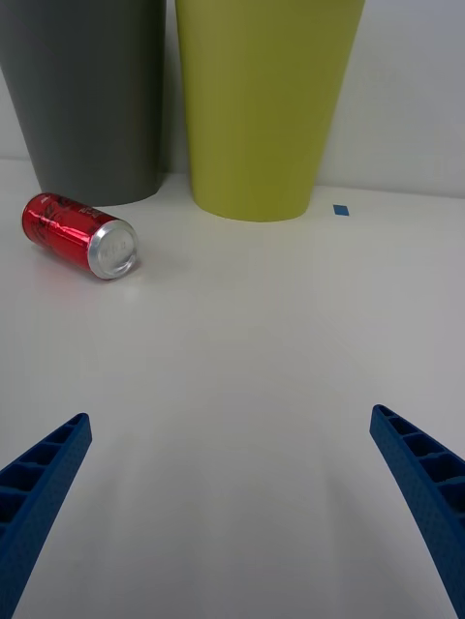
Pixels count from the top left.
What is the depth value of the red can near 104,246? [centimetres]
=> 30.6 centimetres
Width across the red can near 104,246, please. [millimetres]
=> 49 millimetres
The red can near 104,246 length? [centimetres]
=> 11.0 centimetres
